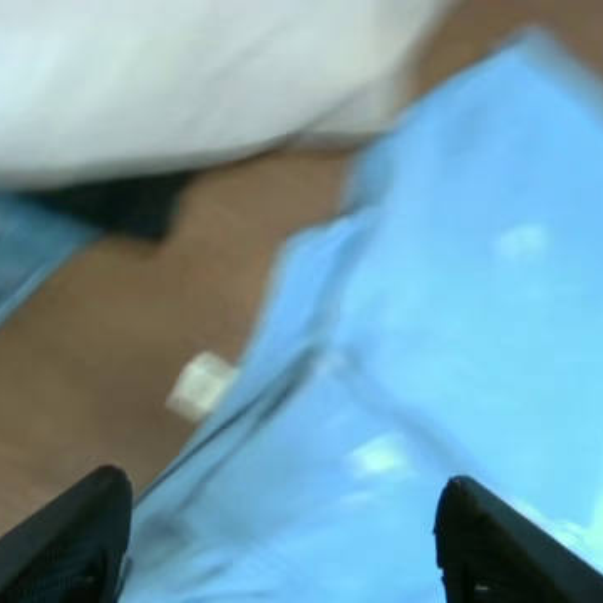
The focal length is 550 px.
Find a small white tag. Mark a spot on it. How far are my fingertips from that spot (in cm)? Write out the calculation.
Where the fingertips would meet: at (282, 495), depth: about 9.5 cm
Small white tag: at (206, 379), depth: about 28.9 cm
Ahead = object depth - fingertip depth = 28.9 - 9.5 = 19.4 cm
Right of the fingertips: about -4.2 cm
Down from the fingertips: about 0.7 cm
Distance = sqrt(ahead^2 + right^2 + down^2) = sqrt(19.4^2 + (-4.2)^2 + 0.7^2) = 19.9 cm
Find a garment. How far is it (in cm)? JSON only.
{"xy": [541, 327], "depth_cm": 30.1}
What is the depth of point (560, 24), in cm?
31.9
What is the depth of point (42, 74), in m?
0.223
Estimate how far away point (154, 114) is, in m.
0.227
